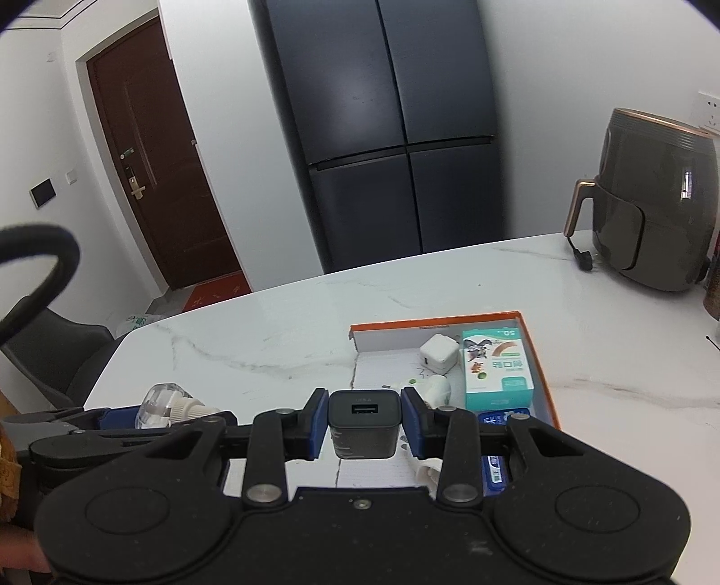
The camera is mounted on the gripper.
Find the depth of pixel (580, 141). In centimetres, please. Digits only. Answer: 76.7
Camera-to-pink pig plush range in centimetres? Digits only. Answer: pink pig plush not found
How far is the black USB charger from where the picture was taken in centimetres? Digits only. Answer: 12.0
